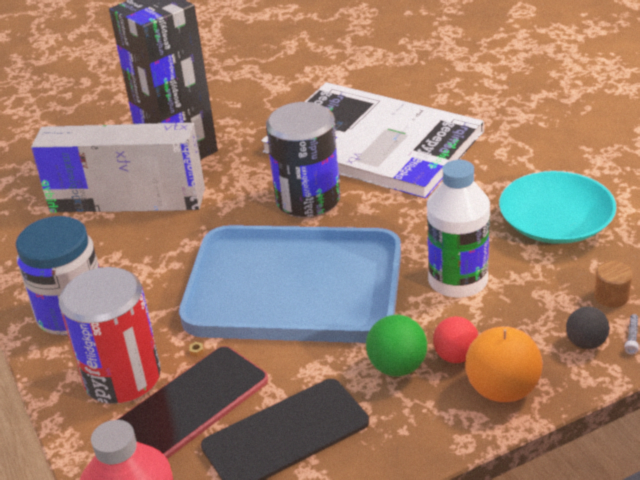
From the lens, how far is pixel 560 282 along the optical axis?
1.103m

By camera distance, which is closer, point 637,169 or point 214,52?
point 637,169

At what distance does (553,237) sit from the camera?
3.669 feet

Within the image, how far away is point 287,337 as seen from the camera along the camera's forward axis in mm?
1064

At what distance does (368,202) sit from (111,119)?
15.36 inches

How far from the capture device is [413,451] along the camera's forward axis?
3.101 feet

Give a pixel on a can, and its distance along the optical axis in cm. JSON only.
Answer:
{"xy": [303, 159], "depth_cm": 116.7}

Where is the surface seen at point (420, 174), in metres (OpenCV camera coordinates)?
(0.114, -0.074, 1.241)

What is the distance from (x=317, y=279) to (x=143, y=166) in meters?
0.243

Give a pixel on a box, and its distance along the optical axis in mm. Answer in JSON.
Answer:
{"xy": [164, 66], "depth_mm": 1229}

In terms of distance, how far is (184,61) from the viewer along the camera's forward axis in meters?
1.245

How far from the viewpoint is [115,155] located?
1.208 meters

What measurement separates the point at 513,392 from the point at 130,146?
507mm

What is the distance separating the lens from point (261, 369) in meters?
1.027

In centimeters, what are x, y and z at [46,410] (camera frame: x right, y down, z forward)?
(-25.3, 15.8, 101.7)

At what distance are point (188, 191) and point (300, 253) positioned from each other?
0.158 metres

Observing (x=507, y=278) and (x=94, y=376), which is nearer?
(x=94, y=376)

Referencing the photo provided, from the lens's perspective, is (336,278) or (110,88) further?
(110,88)

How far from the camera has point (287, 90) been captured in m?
1.443
